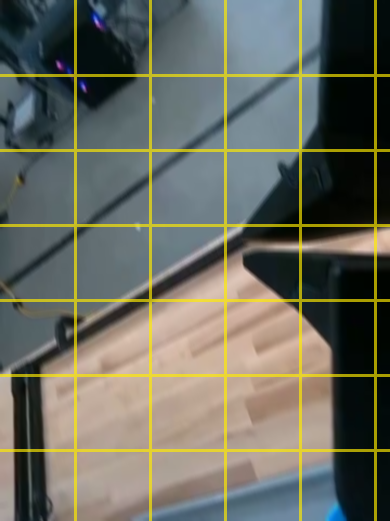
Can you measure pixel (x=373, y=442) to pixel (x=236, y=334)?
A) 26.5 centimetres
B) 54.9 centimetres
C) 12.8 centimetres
B

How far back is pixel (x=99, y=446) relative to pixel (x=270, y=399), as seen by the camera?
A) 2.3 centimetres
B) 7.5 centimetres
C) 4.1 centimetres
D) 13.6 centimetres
D

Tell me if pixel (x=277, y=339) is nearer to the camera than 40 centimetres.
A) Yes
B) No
B

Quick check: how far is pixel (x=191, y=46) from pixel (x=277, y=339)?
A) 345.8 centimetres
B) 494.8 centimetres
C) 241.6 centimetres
C

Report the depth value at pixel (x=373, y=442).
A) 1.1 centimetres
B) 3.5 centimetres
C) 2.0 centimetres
B

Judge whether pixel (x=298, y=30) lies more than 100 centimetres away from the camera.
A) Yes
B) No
A

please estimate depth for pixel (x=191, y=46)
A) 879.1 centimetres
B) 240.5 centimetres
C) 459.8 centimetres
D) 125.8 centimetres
B

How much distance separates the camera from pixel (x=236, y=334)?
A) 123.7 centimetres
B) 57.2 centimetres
B

